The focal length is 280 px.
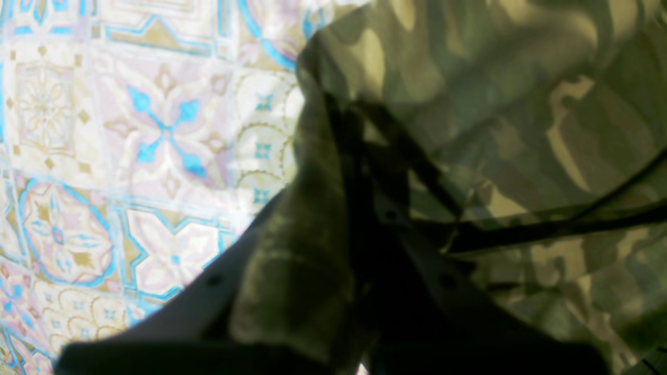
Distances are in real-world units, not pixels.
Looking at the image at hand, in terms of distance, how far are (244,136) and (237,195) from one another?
36mm

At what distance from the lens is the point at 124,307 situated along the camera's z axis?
8.22 inches

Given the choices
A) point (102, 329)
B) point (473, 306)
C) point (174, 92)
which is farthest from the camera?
point (102, 329)

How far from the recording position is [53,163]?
0.18 meters

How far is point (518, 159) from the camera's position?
5.07 inches

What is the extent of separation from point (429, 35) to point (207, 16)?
0.11 meters

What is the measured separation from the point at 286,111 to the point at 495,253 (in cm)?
13.0

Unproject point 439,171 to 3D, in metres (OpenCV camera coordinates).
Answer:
(0.048, -0.009, 0.135)

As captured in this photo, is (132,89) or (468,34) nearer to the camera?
(468,34)

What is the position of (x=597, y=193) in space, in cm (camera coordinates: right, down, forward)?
(11.8, 0.1, 12.8)

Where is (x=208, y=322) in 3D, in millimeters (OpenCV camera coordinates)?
(-25, 26, 55)

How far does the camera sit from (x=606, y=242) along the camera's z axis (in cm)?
13.4

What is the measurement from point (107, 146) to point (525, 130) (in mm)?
229

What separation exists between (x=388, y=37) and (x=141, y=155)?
156mm

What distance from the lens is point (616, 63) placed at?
0.11m

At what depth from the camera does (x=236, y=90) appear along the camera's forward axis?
153mm

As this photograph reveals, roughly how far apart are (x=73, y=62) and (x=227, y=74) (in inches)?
3.69

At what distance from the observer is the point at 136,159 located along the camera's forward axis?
17.2 centimetres

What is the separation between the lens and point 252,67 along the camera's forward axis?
0.15 meters

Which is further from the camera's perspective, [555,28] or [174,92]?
[174,92]

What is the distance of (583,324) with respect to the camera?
0.14 meters

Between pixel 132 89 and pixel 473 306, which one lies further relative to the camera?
pixel 132 89

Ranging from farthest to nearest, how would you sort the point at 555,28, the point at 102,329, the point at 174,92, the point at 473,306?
the point at 102,329
the point at 174,92
the point at 555,28
the point at 473,306
